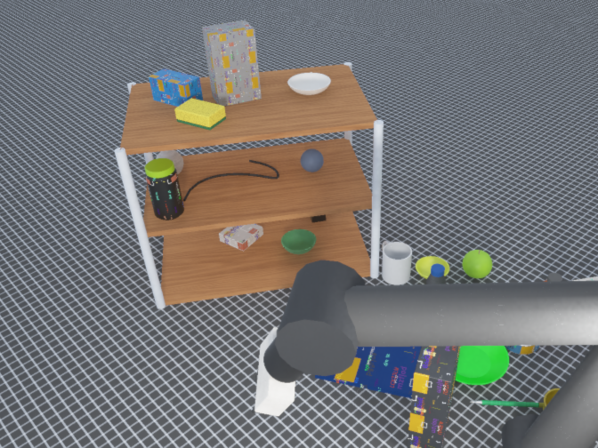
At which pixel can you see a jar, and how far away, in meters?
(164, 188), 1.314 meters

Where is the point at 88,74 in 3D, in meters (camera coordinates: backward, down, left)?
(-2.605, -0.625, 0.876)

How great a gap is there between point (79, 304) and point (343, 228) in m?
0.684

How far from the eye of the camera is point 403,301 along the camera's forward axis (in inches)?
29.37

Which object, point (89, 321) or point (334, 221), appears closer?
point (89, 321)

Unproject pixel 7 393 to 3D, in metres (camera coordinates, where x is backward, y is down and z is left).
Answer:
(-1.290, 0.348, 0.596)

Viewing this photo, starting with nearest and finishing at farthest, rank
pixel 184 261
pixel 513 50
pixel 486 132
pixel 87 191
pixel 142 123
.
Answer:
pixel 142 123, pixel 184 261, pixel 87 191, pixel 486 132, pixel 513 50

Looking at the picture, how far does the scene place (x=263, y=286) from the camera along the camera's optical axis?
1.483 meters

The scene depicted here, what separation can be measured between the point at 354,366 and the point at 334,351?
54.4 cm

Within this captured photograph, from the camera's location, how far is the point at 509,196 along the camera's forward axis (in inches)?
68.86

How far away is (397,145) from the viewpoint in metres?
2.013

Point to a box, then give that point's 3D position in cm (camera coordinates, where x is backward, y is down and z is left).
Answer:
(174,87), at (-132.5, -29.2, 26.4)

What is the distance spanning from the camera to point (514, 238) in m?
1.593

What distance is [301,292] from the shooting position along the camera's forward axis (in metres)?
0.777

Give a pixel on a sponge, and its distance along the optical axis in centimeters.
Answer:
(200, 114), 125.2 centimeters

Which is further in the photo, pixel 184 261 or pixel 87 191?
pixel 87 191

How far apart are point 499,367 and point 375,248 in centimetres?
39.1

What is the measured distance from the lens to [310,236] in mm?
1597

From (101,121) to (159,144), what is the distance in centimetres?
114.1

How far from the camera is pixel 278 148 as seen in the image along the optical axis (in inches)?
62.88
